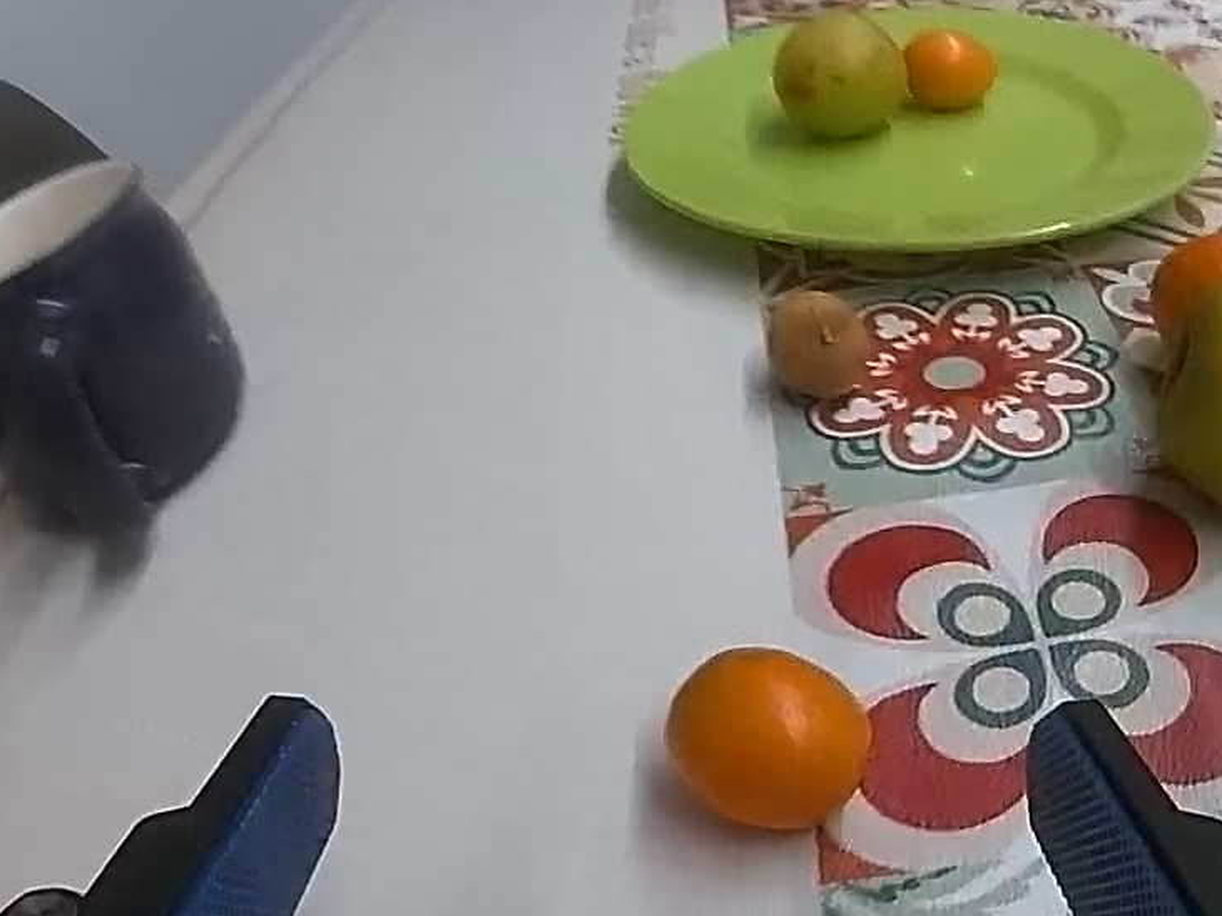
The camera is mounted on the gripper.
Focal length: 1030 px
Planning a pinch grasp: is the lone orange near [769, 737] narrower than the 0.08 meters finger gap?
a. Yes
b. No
a
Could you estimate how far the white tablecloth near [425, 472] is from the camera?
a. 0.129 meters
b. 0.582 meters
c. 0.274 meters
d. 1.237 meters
c
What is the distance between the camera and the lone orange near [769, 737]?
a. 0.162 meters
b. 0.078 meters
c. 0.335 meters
a
